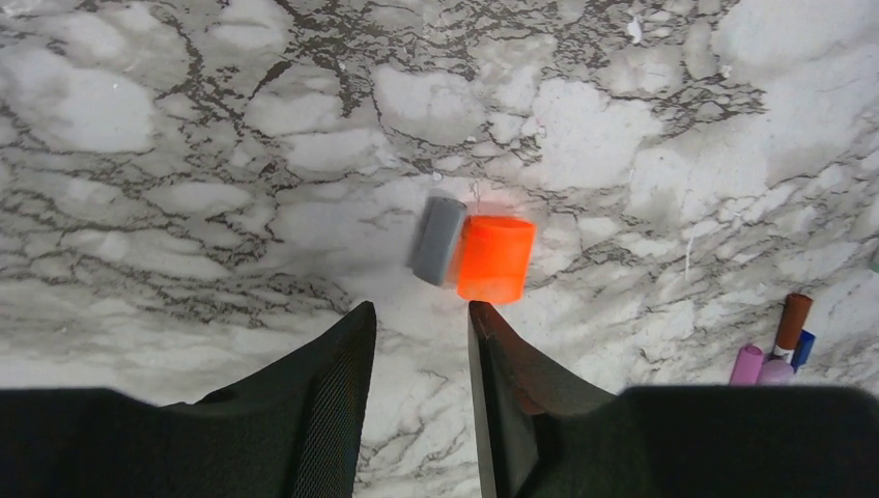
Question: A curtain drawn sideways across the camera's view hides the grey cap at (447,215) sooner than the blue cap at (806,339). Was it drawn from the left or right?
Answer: Left.

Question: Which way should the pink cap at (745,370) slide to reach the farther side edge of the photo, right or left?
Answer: Left.

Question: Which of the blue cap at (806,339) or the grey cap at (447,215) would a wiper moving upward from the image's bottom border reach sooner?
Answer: The blue cap.

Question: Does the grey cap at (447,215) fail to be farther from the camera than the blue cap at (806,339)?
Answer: Yes.

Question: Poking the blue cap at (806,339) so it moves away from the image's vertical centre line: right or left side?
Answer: Left.

